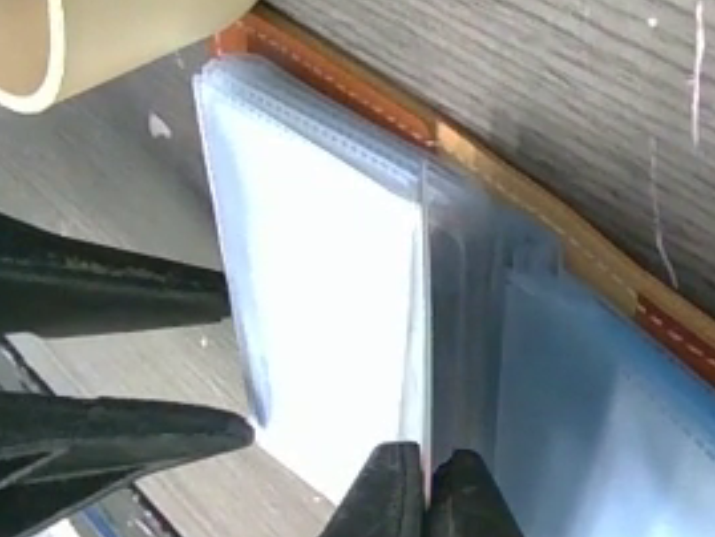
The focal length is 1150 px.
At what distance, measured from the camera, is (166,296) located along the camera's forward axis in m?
0.244

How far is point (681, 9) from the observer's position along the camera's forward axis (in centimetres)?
12.4

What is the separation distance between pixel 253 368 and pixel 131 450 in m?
0.030

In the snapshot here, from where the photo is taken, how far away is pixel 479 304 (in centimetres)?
15.7

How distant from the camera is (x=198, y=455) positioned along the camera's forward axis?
0.805ft

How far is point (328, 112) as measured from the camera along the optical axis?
180 millimetres

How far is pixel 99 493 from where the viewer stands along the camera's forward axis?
255mm

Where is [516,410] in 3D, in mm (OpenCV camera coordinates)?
(23, 20, 161)

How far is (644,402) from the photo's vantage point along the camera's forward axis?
0.456ft

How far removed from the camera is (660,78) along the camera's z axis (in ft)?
0.430

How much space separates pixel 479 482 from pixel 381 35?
76 millimetres

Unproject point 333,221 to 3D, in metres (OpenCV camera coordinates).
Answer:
(-0.003, -0.007, 0.184)

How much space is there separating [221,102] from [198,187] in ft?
0.215

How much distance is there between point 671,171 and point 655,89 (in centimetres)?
1.0

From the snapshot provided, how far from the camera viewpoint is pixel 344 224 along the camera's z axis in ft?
0.596

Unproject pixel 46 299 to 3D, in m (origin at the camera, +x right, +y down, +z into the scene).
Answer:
(-0.064, 0.007, 0.247)
